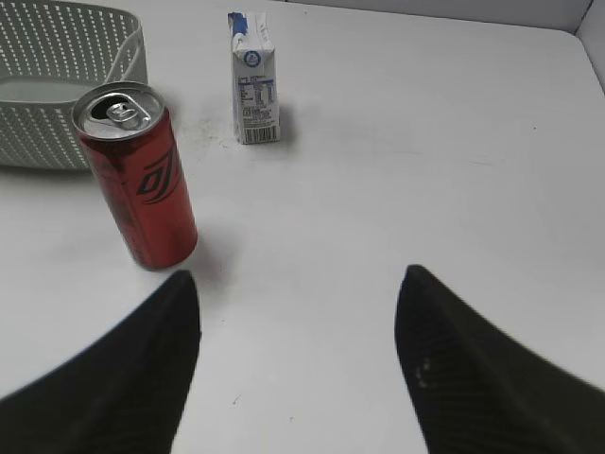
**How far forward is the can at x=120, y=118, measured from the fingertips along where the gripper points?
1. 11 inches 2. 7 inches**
2

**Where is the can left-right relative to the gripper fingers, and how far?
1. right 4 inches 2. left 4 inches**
2

